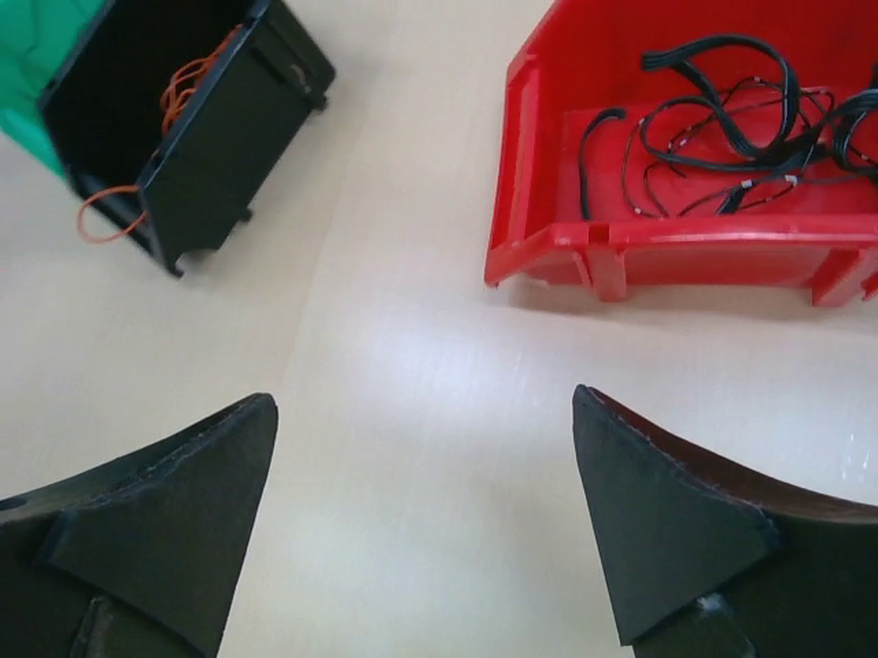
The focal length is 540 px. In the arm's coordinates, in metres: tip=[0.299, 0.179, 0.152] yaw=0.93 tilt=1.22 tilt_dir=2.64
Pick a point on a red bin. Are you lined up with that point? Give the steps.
Red bin: at (812, 240)
Going straight down, the gripper lands at: (524, 450)
Offset right in the image ≈ 0.114 m
Offset up in the image ≈ 0.053 m
Image right, in the arm's axes = (cos(yaw), sin(yaw)) = (cos(0.93), sin(0.93)) = (0.598, 0.802)
Image up, in the arm's axes = (-sin(yaw), cos(yaw)) = (-0.802, 0.598)
Move = offset right × image right + offset up × image up = 0.114 × (0.598, 0.802) + 0.053 × (-0.802, 0.598) = (0.026, 0.123) m
New position = tip + move = (0.299, 0.179) + (0.026, 0.123) = (0.325, 0.302) m
Length of the move = √(0.026² + 0.123²) = 0.126 m
Lined up (within 0.02 m)? 0.126 ≥ 0.02, so no
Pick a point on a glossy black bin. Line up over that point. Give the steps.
Glossy black bin: at (199, 174)
Going straight down, the gripper lands at: (524, 450)
Offset right in the image ≈ -0.163 m
Offset up in the image ≈ 0.153 m
Image right, in the arm's axes = (cos(yaw), sin(yaw)) = (cos(0.93), sin(0.93)) = (0.598, 0.802)
Image up, in the arm's axes = (-sin(yaw), cos(yaw)) = (-0.802, 0.598)
Move = offset right × image right + offset up × image up = -0.163 × (0.598, 0.802) + 0.153 × (-0.802, 0.598) = (-0.220, -0.039) m
New position = tip + move = (0.299, 0.179) + (-0.220, -0.039) = (0.079, 0.140) m
Length of the move = √((-0.220)² + (-0.039)²) = 0.223 m
Lined up before moving (within 0.02 m)? 0.223 ≥ 0.02, so no
